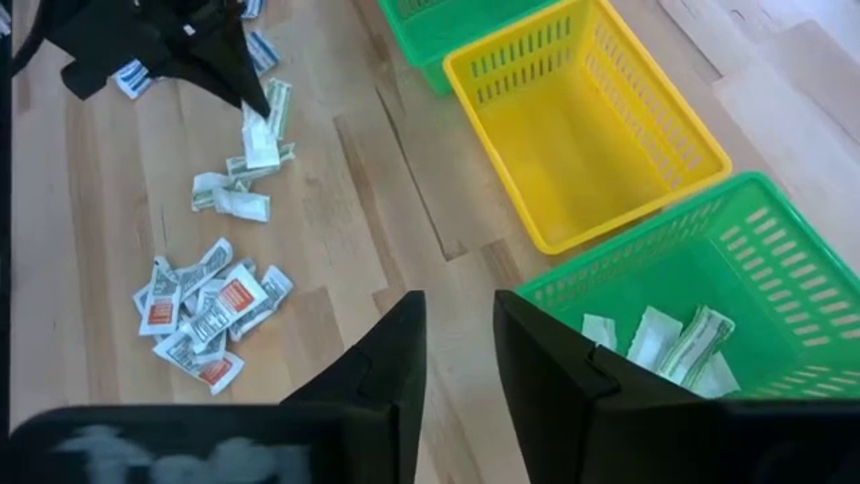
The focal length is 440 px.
Give the true size of the thin white packet at (x=159, y=321) along its longest axis.
[A] 9.2 cm
[B] 17.2 cm
[C] 32.0 cm
[D] 4.9 cm
Answer:
D
